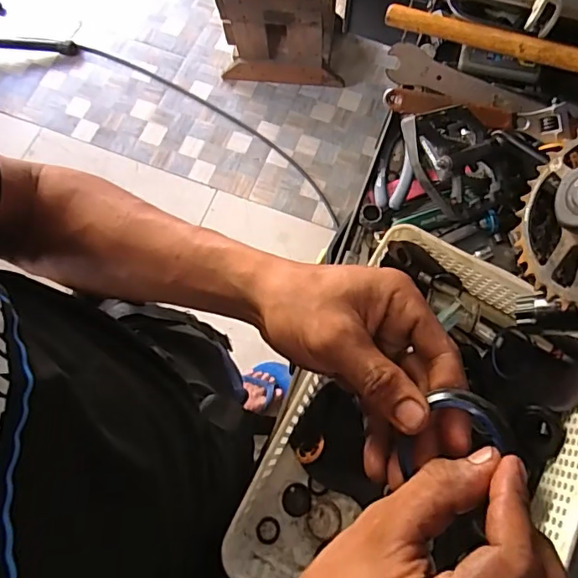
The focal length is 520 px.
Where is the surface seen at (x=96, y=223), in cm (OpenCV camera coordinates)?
(-13.5, -5.2, 37.7)

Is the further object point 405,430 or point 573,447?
point 573,447

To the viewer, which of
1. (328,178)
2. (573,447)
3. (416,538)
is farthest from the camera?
(328,178)

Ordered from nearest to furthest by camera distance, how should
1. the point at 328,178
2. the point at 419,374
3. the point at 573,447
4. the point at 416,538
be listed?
1. the point at 416,538
2. the point at 419,374
3. the point at 573,447
4. the point at 328,178

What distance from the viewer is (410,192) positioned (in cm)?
57.4

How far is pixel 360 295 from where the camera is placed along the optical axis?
0.292 meters

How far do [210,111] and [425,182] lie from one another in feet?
4.076

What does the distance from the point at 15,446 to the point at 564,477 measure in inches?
17.08

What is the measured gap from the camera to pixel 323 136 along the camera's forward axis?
5.034 feet

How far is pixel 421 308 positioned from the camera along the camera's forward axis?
291 millimetres

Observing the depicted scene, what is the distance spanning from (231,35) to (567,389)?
4.200 ft

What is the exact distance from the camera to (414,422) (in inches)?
10.58

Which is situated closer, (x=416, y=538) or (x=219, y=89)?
(x=416, y=538)

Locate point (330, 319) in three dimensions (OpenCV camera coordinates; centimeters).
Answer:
(2.4, 1.3, 28.5)

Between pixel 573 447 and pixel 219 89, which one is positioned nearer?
pixel 573 447

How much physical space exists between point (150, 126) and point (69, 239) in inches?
51.04

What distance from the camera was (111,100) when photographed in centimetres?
157.5

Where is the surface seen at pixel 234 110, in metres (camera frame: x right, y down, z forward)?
(-0.164, -0.573, 1.556)

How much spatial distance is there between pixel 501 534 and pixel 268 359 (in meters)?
1.204

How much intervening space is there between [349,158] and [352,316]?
1.283 meters

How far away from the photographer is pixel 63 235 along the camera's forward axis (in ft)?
1.274

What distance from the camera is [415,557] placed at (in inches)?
9.55

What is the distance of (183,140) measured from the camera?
155.5 centimetres
